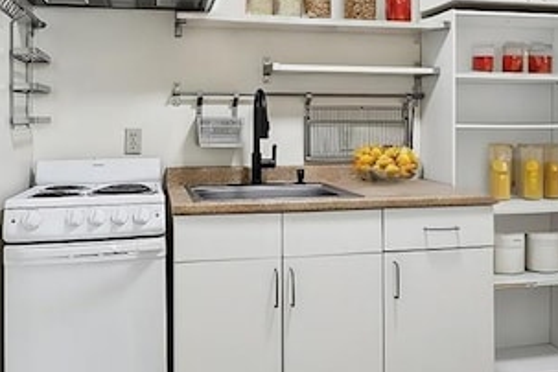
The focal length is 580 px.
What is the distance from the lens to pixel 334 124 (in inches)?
112

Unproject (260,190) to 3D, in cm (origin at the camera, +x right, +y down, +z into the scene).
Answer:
(-8, 1, 259)

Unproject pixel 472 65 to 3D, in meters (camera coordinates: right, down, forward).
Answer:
(0.96, -0.60, 2.82)

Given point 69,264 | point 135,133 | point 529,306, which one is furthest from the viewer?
point 529,306

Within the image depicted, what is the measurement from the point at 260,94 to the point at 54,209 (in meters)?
1.02

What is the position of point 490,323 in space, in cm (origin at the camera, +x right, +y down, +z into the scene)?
(84, 53, 238)

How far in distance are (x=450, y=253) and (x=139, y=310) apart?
1181 mm

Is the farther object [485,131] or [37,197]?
[485,131]

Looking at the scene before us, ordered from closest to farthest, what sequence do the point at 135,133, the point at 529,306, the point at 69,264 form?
the point at 69,264, the point at 135,133, the point at 529,306

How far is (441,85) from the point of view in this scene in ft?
8.90

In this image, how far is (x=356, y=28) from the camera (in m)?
2.63

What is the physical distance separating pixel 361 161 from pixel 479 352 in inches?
35.7

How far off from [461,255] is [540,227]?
1022 mm

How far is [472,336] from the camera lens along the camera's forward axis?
236 cm

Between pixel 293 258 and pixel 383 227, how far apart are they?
37cm

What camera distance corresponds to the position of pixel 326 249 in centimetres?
217

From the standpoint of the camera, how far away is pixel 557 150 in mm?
2930

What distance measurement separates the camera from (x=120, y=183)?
7.98ft

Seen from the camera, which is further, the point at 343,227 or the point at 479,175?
the point at 479,175

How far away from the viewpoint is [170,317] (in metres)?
2.16

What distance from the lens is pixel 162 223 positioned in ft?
6.57

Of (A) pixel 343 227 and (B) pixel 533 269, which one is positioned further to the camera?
(B) pixel 533 269

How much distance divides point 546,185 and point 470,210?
89 centimetres
